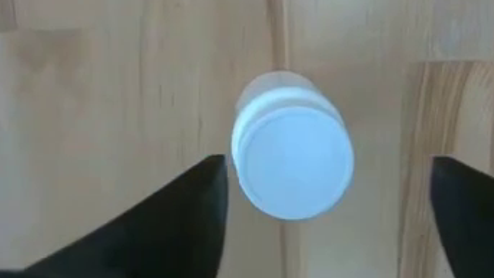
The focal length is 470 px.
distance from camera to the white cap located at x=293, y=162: 14.1 cm.
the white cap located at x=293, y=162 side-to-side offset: Left 0.9 cm.
